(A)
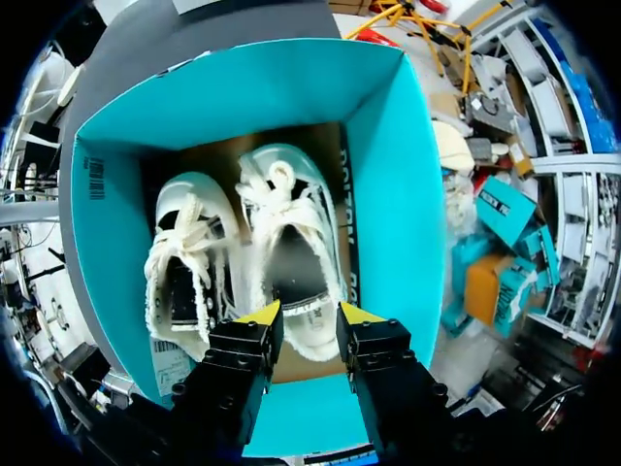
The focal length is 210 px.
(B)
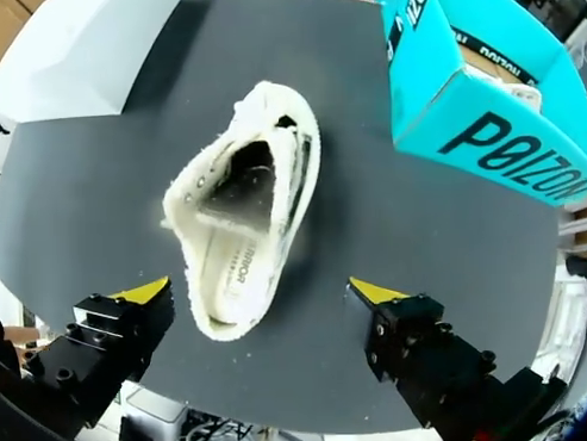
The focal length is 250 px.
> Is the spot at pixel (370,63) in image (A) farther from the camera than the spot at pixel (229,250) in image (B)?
No.
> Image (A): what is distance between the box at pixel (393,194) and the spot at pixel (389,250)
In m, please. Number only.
0.051
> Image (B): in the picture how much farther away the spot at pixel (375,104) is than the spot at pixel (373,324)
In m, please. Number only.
0.195
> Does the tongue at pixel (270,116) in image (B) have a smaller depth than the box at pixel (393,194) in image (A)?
No.
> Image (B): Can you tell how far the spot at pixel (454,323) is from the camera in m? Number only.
0.258
